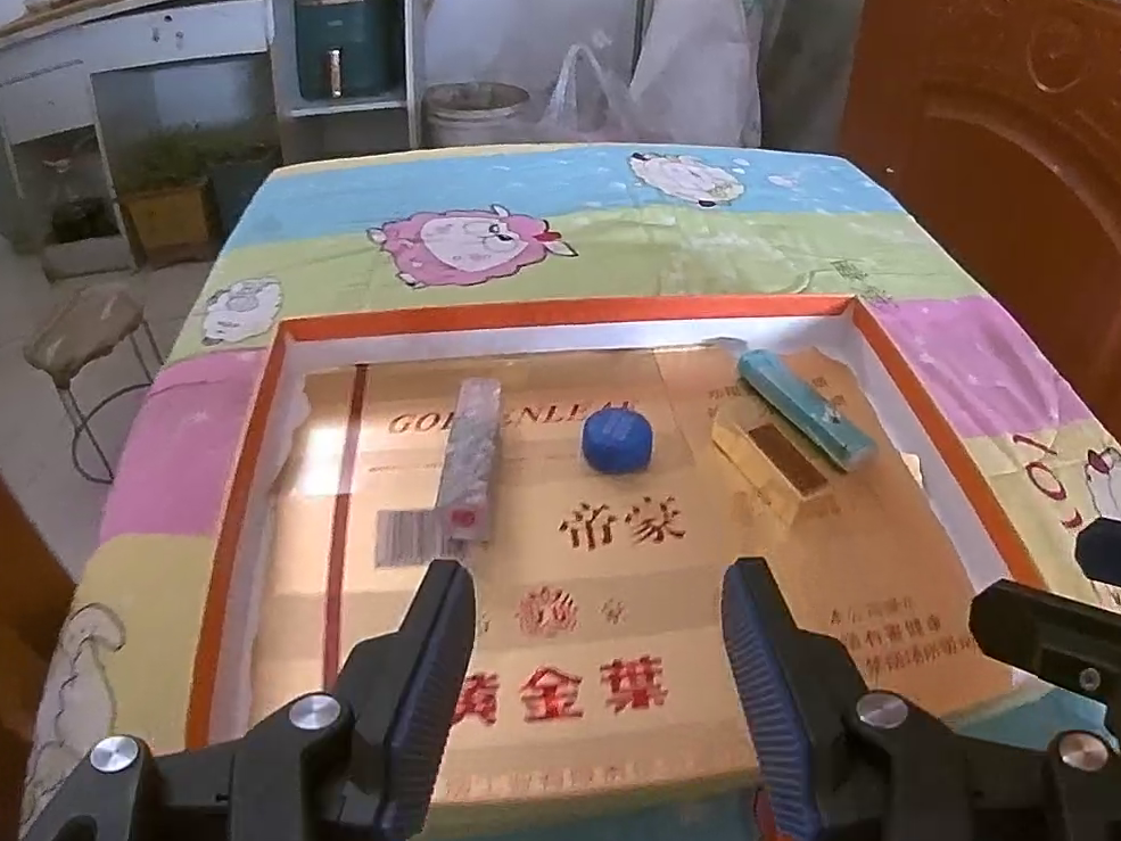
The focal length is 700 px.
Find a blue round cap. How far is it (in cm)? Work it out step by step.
Location: (617, 440)
Opposite edges: (579, 440), (653, 440)
Apparent span = 653 − 579 = 74 px
Actual span ≈ 3.1 cm
Depth = focal length × actual span ÷ apparent span = 700 × 3.1 ÷ 74 = 29.3 cm
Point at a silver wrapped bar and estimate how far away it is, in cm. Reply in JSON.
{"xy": [471, 461], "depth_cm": 26.4}
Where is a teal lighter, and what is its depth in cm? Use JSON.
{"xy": [807, 410], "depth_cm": 31.5}
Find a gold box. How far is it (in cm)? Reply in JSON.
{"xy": [776, 472], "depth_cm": 27.4}
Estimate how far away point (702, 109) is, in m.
1.36
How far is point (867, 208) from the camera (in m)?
0.54
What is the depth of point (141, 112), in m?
1.47
